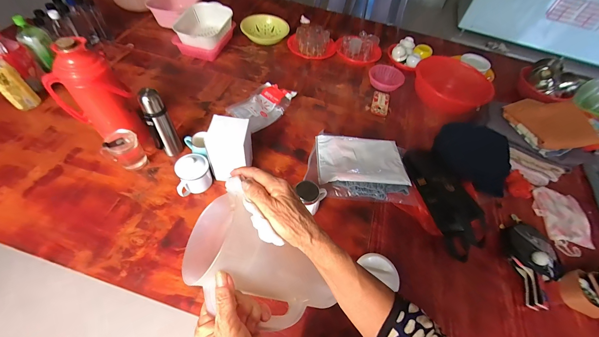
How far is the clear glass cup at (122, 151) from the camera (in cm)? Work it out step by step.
Endpoints: (108, 135), (147, 162)
True span ≈ 15.3 cm
Apparent span = √((147 − 108)² + (162 − 135)²) = 47 px
Focal length ≈ 260 px
Depth = focal length × true span ÷ apparent span = 260 × 15.3 ÷ 47 = 84.6 cm
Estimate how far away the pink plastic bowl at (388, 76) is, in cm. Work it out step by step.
Endpoints: (369, 77), (405, 77)
True span ≈ 17.2 cm
Apparent span = 405 − 369 = 36 px
Depth = focal length × true span ÷ apparent span = 260 × 17.2 ÷ 36 = 124.2 cm
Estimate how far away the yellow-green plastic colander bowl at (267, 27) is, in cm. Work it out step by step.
Endpoints: (239, 25), (289, 31)
True span ≈ 27.3 cm
Apparent span = √((289 − 239)² + (31 − 25)²) = 50 px
Depth = focal length × true span ÷ apparent span = 260 × 27.3 ÷ 50 = 142.0 cm
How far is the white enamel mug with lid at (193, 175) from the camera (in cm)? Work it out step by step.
Endpoints: (193, 153), (193, 193)
True span ≈ 12.5 cm
Apparent span = 193 − 153 = 40 px
Depth = focal length × true span ÷ apparent span = 260 × 12.5 ÷ 40 = 81.2 cm
